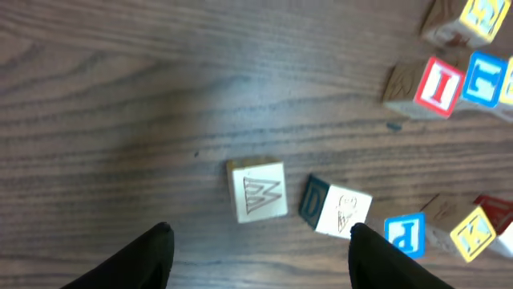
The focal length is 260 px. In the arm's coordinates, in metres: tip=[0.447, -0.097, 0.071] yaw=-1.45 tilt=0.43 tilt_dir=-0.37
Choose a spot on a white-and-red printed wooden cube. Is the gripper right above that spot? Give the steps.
White-and-red printed wooden cube: at (422, 92)
Going straight down, the gripper lands at: (237, 199)
Error right in the picture ≈ 0.113 m
Error up in the picture ≈ 0.062 m
Picture right, in the arm's axes = (cos(yaw), sin(yaw)) = (cos(-1.45), sin(-1.45)) = (0.121, -0.993)
Picture up, in the arm's axes = (-sin(yaw), cos(yaw)) = (0.993, 0.121)
Move = error right × picture right + error up × picture up = 0.113 × (0.121, -0.993) + 0.062 × (0.993, 0.121) = (0.075, -0.105) m
Target = tip + move = (0.447, -0.097) + (0.075, -0.105) = (0.522, -0.202) m
Distance to move = √(0.075² + (-0.105)²) = 0.129 m
Lined up (within 0.02 m)? 0.129 ≥ 0.02, so no
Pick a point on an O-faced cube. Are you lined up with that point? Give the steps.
O-faced cube: at (333, 208)
Going straight down, the gripper lands at: (237, 199)
Error right in the picture ≈ 0.058 m
Error up in the picture ≈ -0.008 m
Picture right, in the arm's axes = (cos(yaw), sin(yaw)) = (cos(-1.45), sin(-1.45)) = (0.121, -0.993)
Picture up, in the arm's axes = (-sin(yaw), cos(yaw)) = (0.993, 0.121)
Move = error right × picture right + error up × picture up = 0.058 × (0.121, -0.993) + (-0.008) × (0.993, 0.121) = (-0.001, -0.059) m
Target = tip + move = (0.447, -0.097) + (-0.001, -0.059) = (0.446, -0.156) m
Distance to move = √((-0.001)² + (-0.059)²) = 0.059 m
Lined up (within 0.02 m)? 0.059 ≥ 0.02, so no
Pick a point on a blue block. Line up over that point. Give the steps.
Blue block: at (486, 67)
Going straight down, the gripper lands at: (237, 199)
Error right in the picture ≈ 0.160 m
Error up in the picture ≈ 0.079 m
Picture right, in the arm's axes = (cos(yaw), sin(yaw)) = (cos(-1.45), sin(-1.45)) = (0.121, -0.993)
Picture up, in the arm's axes = (-sin(yaw), cos(yaw)) = (0.993, 0.121)
Move = error right × picture right + error up × picture up = 0.160 × (0.121, -0.993) + 0.079 × (0.993, 0.121) = (0.098, -0.149) m
Target = tip + move = (0.447, -0.097) + (0.098, -0.149) = (0.545, -0.246) m
Distance to move = √(0.098² + (-0.149)²) = 0.178 m
Lined up before the move (within 0.02 m)? 0.178 ≥ 0.02, so no
